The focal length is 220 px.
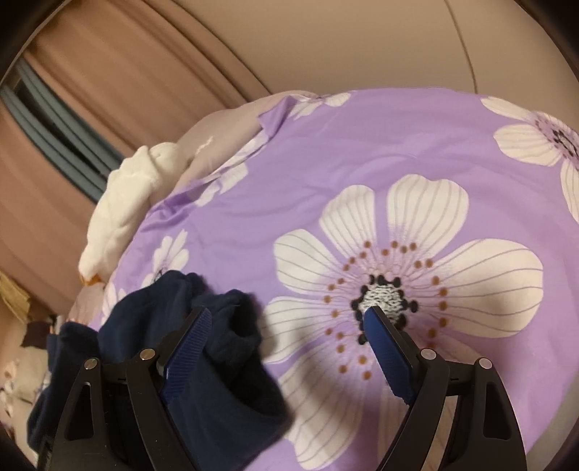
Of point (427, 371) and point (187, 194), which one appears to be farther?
point (187, 194)

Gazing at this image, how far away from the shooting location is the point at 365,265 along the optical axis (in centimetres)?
16.2

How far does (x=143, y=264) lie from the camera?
1.630 ft

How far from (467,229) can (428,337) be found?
7.9 cm

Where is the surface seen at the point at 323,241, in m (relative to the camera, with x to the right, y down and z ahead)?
(0.029, -0.007, 0.194)

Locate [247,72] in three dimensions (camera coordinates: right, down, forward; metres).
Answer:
(-0.259, -1.073, 1.015)

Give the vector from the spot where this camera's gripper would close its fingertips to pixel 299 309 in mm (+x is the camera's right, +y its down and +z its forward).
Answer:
(6, 12, 46)

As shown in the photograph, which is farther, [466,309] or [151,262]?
[151,262]

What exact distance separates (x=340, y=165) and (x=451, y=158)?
12.8 cm

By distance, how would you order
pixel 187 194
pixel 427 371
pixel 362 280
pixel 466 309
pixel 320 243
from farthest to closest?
pixel 187 194, pixel 320 243, pixel 362 280, pixel 466 309, pixel 427 371

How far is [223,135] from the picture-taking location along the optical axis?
20.56 inches

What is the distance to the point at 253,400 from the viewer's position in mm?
137

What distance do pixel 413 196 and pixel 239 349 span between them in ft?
0.62

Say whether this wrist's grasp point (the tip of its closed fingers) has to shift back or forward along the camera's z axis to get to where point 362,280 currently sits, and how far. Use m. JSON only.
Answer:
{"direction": "forward", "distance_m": 0.028}

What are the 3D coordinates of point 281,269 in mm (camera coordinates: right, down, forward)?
(-8, 18, 210)

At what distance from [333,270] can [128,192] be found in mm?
599

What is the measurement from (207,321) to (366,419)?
11.0 centimetres

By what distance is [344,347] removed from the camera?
0.449ft

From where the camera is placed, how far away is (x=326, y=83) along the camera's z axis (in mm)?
811

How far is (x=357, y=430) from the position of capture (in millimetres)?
98

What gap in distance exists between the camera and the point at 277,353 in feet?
0.54

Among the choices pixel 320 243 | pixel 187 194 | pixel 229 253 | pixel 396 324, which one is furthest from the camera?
pixel 187 194

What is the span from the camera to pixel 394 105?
24.0 cm

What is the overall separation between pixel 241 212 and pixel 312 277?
18.7cm

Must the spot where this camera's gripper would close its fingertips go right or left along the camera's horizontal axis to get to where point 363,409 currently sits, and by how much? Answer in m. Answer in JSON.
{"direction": "right", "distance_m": 0.044}

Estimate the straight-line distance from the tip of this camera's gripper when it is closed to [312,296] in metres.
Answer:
0.05

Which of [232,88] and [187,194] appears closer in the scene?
[187,194]
